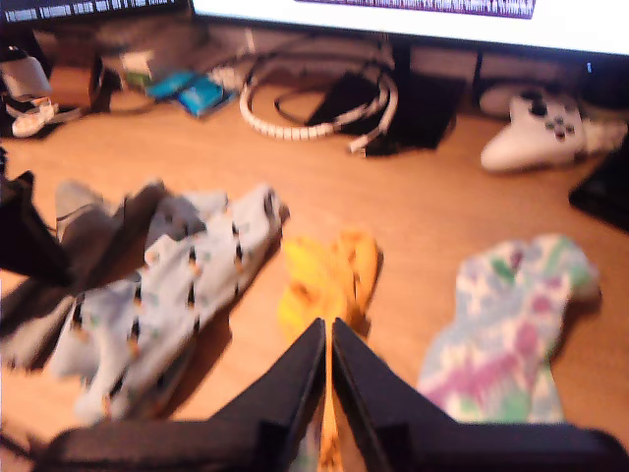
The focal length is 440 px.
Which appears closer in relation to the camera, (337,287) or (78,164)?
(337,287)

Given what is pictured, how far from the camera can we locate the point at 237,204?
0.467 metres

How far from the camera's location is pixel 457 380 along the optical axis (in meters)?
0.321

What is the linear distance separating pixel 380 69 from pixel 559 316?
44.7 centimetres

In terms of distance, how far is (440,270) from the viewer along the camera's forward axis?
1.369 ft

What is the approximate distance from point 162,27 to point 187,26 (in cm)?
4.0

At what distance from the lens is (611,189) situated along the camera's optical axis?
0.435 meters

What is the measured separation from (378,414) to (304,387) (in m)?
0.017

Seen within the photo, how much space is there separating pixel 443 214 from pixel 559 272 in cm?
14.6

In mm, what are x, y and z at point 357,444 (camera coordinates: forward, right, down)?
(90, 7, 42)

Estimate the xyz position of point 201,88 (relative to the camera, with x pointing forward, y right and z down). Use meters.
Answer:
(0.657, -0.175, -0.220)

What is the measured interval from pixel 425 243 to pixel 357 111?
0.736 ft

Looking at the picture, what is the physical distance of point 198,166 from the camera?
567mm

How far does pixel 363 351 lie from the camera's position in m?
0.107

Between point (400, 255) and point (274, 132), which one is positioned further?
point (274, 132)

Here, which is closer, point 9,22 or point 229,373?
point 229,373

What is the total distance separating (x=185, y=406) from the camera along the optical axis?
347mm

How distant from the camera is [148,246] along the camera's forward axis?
43.0 centimetres

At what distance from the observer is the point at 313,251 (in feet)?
1.292

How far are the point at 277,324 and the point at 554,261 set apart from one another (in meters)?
0.240

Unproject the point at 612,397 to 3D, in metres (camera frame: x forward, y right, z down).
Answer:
(0.322, 0.211, 0.115)

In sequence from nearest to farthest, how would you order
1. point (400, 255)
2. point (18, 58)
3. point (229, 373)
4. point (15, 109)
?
1. point (18, 58)
2. point (229, 373)
3. point (400, 255)
4. point (15, 109)

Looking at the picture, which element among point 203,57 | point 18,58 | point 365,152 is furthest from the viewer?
point 203,57
